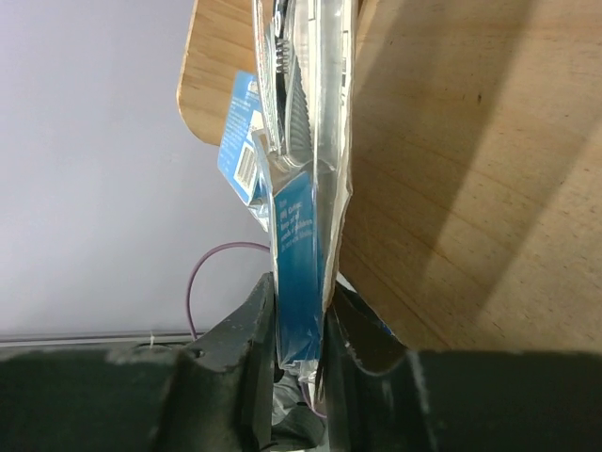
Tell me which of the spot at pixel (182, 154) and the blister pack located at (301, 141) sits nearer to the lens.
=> blister pack located at (301, 141)
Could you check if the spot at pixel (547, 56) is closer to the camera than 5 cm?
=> No.
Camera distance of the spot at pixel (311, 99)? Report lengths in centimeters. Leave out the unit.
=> 9.9
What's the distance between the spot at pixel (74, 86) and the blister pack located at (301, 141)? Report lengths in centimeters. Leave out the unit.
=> 63.3
